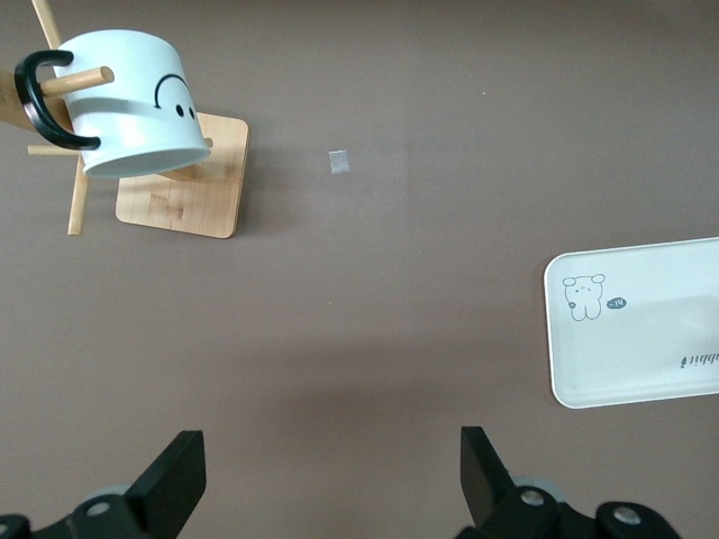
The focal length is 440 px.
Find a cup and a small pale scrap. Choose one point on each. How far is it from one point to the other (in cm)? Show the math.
Cup: pixel (136, 126), depth ≈ 30.1 cm
Small pale scrap: pixel (338, 157), depth ≈ 58.8 cm
Offset in the image plane ≈ 13.6 cm
Depth offset = 58.8 - 30.1 = 28.7 cm
Straight-line distance = √(offset in the image plane² + depth offset²) = √(13.6² + 28.7²) = 31.8 cm
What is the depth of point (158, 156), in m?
0.324
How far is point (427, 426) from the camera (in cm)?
61.3
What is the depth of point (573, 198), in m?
0.595
